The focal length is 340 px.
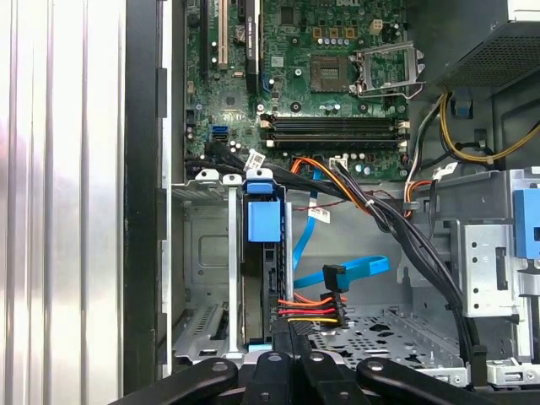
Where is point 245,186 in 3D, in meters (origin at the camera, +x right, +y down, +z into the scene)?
(-0.015, -0.015, 0.227)

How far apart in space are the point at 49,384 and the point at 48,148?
0.846 ft

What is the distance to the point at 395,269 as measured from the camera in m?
0.381

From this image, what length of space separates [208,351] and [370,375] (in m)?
0.148

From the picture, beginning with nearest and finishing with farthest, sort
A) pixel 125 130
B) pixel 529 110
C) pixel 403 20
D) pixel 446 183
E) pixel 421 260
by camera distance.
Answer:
1. pixel 125 130
2. pixel 421 260
3. pixel 446 183
4. pixel 529 110
5. pixel 403 20

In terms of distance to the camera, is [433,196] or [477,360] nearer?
[477,360]

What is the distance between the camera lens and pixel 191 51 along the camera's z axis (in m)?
0.363

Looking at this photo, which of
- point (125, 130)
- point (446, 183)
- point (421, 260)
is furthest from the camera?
point (446, 183)

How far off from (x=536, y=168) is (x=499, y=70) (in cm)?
14.4

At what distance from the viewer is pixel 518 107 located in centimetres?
35.0

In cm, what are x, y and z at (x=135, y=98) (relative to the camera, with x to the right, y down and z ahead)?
(-8.1, -6.7, 20.2)

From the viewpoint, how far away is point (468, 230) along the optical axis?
219mm

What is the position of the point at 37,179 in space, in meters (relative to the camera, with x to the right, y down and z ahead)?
(-0.258, -0.032, 0.369)

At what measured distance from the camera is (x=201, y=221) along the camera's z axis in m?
0.370

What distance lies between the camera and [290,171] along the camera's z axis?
0.959 ft

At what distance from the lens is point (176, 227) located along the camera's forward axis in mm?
335

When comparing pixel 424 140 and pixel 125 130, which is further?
pixel 424 140

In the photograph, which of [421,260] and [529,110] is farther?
[529,110]

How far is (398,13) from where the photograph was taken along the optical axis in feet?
1.232

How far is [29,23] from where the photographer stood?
0.378 m

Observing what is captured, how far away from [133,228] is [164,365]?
8.6 cm

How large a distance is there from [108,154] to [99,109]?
53 mm

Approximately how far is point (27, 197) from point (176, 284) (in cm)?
20.7
